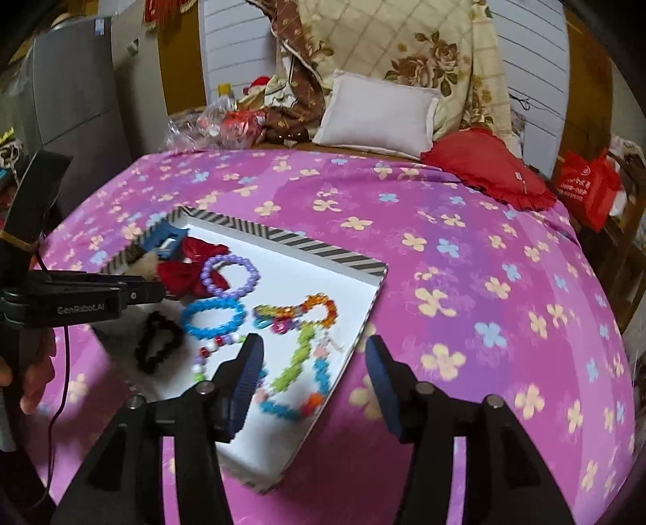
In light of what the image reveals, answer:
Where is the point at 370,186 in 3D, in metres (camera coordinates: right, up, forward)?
(0.112, 0.169, 0.436)

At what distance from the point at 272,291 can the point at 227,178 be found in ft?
1.24

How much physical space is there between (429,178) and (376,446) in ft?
1.68

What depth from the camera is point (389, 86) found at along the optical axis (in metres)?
0.69

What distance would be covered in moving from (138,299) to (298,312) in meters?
0.15

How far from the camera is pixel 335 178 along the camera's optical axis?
0.43 meters

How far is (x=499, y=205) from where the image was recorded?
417 millimetres

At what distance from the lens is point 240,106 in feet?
2.73

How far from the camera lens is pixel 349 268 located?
263 millimetres

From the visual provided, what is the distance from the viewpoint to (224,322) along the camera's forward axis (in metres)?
0.23

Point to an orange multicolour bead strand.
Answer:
[306, 311]

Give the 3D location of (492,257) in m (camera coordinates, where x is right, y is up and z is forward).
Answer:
(0.268, 0.028, 0.295)

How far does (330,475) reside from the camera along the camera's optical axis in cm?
13.6

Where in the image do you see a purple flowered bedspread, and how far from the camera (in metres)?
[464, 282], 0.264 metres

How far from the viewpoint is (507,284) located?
258mm

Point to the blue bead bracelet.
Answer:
(212, 317)

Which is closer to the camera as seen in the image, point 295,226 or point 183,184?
point 295,226

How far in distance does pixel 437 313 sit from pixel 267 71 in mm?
1184

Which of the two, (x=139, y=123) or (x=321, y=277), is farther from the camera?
(x=139, y=123)

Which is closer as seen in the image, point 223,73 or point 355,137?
point 355,137
